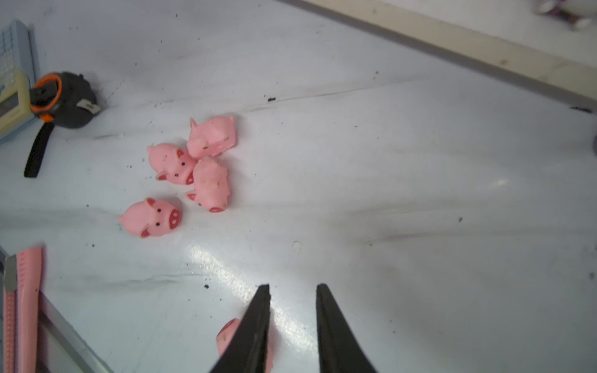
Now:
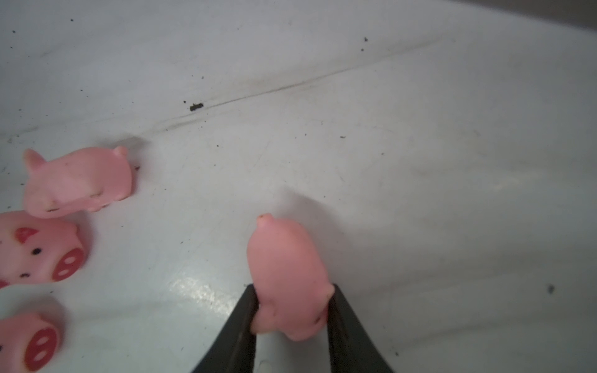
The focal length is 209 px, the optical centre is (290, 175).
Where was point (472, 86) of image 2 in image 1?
[434, 106]
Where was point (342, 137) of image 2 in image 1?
[355, 126]
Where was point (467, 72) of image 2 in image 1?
[432, 98]
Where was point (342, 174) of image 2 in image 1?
[353, 146]
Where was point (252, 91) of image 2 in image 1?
[306, 94]
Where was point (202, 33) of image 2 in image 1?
[279, 57]
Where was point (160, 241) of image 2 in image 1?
[243, 172]
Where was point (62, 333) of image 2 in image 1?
[181, 216]
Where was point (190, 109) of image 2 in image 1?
[268, 100]
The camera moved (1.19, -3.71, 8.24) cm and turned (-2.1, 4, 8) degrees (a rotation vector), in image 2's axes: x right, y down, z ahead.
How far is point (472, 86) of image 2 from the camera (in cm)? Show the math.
Match in image 1: (434, 106)
Lens distortion: small
Corrected for the turn = (434, 106) rotated by (2.1, -4, -8) degrees = (404, 83)
Shift in x = 404 - 472 = -68 px
Pixels from centre = 404 - 290 = 114 px
Depth = (focal length * move right - pixels from centre * move ahead) / shift = (209 * 1.19 - 114 * 8.24) / (-68) = (248.71 - 939.36) / (-68) = -690.65 / (-68) = 10.2 cm
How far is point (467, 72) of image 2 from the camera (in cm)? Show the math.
Match in image 1: (432, 98)
Lens distortion: small, but non-square pixels can throw off triangulation
Estimated depth: about 10.5 cm
